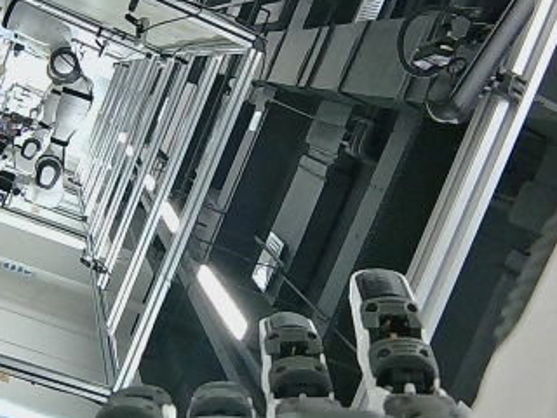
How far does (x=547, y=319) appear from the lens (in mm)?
103

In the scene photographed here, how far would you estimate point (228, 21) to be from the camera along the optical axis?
2275mm

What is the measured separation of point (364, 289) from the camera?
28.5 cm

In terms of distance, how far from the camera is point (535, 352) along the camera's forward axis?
0.336ft

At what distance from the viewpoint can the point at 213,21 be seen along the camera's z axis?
7.412ft
